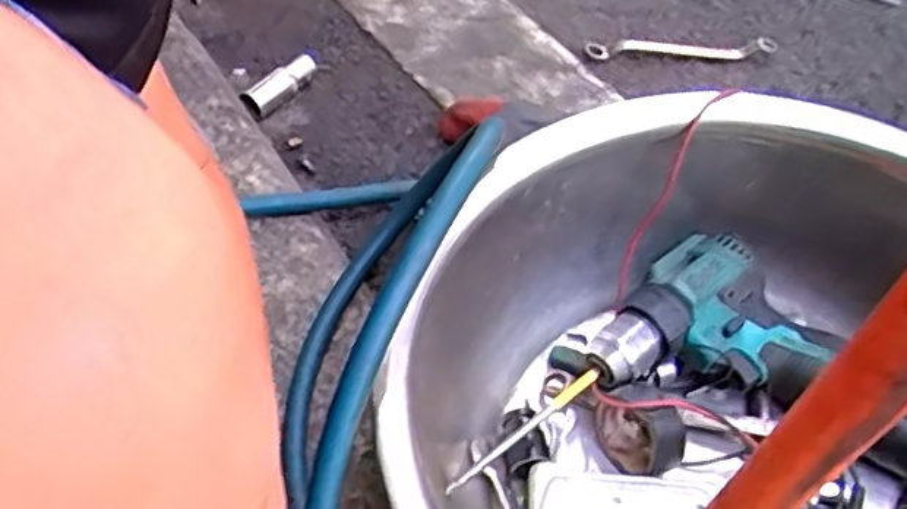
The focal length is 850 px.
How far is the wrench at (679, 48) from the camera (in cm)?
83.3
